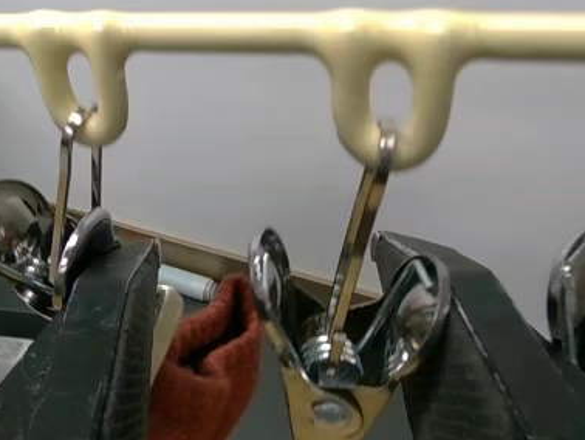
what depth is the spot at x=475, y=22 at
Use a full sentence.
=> From the lens, the spot at x=475, y=22 is about 77mm away.
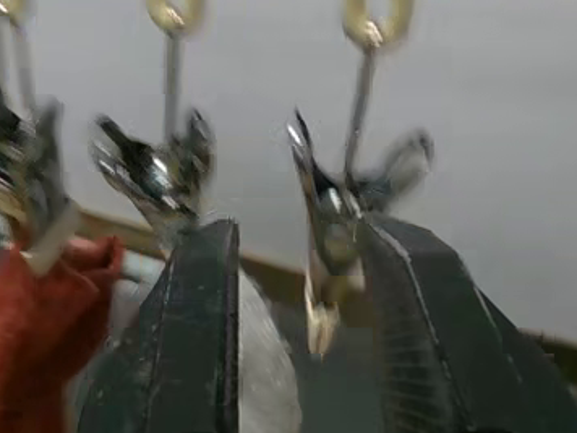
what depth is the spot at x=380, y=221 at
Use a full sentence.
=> From the lens, the spot at x=380, y=221 is about 97mm away.
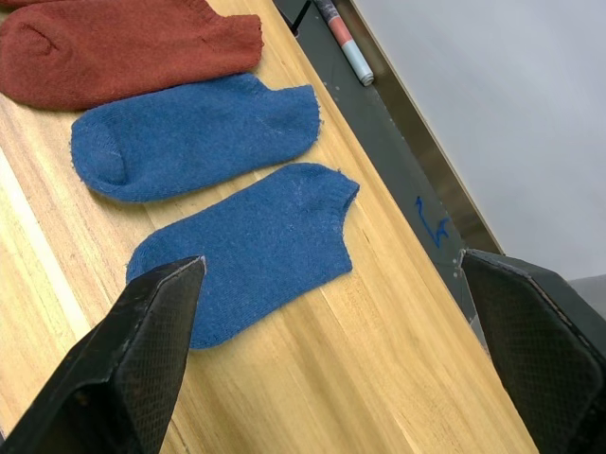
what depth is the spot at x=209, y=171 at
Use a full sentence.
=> From the lens, the spot at x=209, y=171 is about 253mm away.
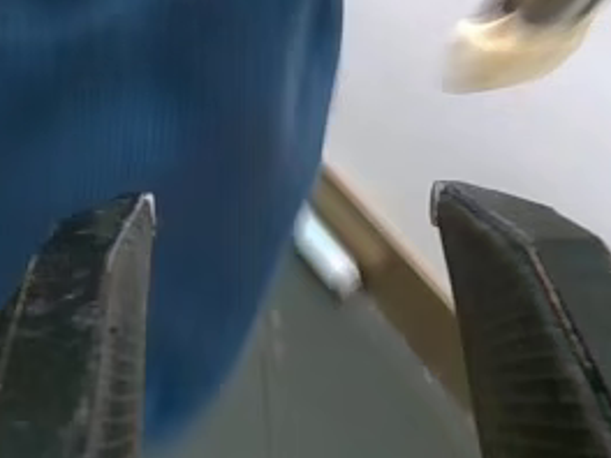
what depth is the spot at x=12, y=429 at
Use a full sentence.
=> From the lens, the spot at x=12, y=429 is about 64mm away.
